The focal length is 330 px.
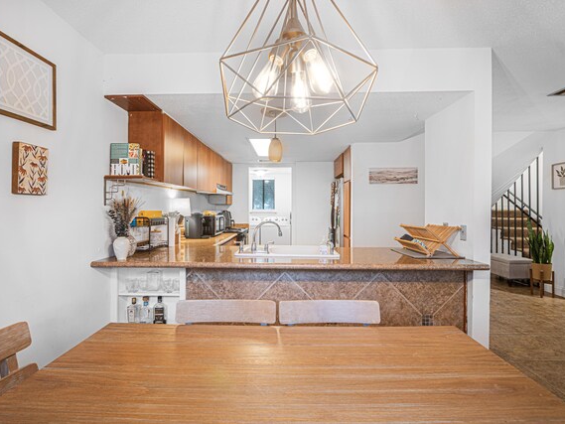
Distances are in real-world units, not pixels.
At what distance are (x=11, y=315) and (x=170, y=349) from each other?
3.33ft

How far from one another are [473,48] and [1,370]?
304 cm

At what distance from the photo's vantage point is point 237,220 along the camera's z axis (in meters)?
6.29

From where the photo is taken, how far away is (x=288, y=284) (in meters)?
2.28

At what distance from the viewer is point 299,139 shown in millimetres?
4023

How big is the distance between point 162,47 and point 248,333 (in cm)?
202

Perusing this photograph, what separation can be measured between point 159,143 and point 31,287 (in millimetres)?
1412

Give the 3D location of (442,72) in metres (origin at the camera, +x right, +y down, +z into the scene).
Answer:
(1.13, -0.98, 2.27)

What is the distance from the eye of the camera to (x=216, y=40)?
86.0 inches

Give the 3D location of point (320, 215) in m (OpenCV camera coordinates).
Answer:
(0.70, 0.08, 6.02)

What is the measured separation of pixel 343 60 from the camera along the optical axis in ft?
7.62

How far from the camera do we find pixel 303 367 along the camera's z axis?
106 cm

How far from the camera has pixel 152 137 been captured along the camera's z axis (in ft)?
9.02

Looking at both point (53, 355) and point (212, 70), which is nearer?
point (53, 355)

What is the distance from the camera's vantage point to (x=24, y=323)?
1242mm

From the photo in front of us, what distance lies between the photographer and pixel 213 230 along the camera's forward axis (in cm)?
430

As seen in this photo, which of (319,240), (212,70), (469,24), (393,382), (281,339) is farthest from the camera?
(319,240)

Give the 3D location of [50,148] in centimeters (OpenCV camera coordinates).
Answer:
(-130, -36, 187)

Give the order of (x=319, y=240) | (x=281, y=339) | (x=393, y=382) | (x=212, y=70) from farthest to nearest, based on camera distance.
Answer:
(x=319, y=240)
(x=212, y=70)
(x=281, y=339)
(x=393, y=382)

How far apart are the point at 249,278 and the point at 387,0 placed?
1866 mm

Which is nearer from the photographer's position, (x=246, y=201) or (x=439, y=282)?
(x=439, y=282)

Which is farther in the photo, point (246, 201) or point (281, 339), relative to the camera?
point (246, 201)

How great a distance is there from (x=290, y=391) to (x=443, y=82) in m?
2.25
